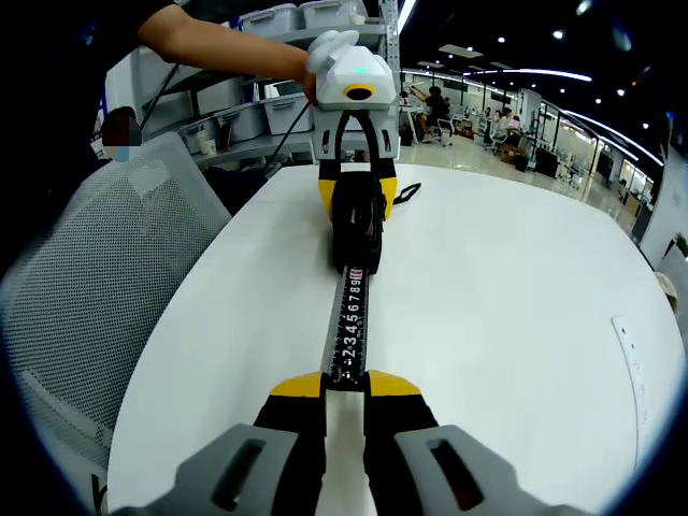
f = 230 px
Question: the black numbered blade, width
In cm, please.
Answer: I'd estimate 2.1 centimeters.

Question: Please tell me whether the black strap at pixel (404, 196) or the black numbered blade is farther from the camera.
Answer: My answer is the black strap.

